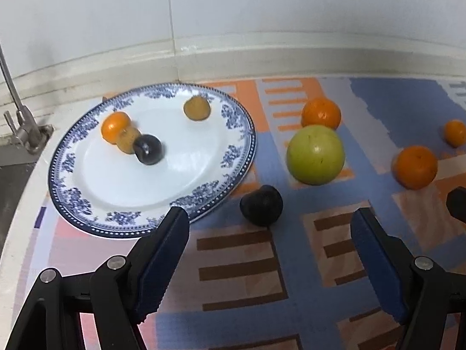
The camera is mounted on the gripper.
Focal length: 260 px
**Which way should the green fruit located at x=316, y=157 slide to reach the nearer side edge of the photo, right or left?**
right

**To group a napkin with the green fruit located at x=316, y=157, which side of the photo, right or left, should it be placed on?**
right

